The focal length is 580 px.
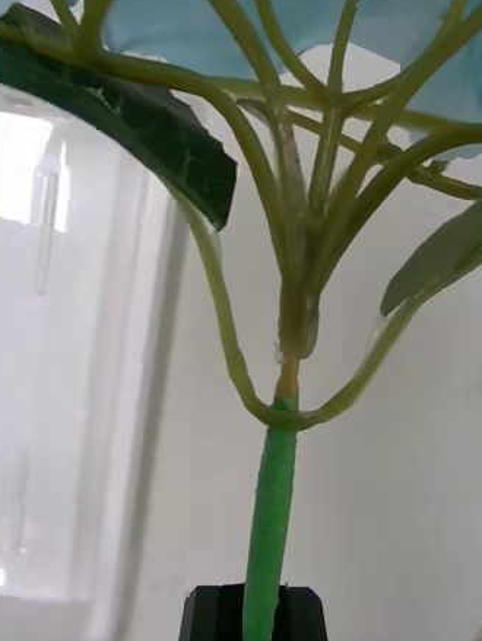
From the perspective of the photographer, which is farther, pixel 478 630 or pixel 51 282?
pixel 478 630

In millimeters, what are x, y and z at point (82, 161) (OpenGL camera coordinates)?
(-96, 97, -349)

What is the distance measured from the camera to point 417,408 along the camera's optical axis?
1.317 feet

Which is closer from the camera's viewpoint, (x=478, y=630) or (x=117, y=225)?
(x=117, y=225)

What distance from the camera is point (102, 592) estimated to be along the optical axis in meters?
0.369

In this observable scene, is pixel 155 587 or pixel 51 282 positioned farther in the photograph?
pixel 155 587

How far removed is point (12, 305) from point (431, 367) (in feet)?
0.922

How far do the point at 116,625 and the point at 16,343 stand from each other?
21.9cm

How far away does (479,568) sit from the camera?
1.421 ft

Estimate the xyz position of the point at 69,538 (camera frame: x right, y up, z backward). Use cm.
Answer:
(-11.8, -15.0, -39.6)

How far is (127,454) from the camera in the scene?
351 millimetres

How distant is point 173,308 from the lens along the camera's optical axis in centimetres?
37.3

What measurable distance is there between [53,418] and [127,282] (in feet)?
0.339

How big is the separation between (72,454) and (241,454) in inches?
4.47

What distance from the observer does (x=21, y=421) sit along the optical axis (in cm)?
37.7

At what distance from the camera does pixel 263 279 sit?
1.227ft

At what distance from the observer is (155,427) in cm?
38.9

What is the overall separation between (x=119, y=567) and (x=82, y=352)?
0.140 metres

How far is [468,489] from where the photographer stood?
0.418m

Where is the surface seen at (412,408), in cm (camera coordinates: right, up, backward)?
(12.1, -6.2, -40.1)

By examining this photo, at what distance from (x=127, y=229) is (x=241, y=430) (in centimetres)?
15.4
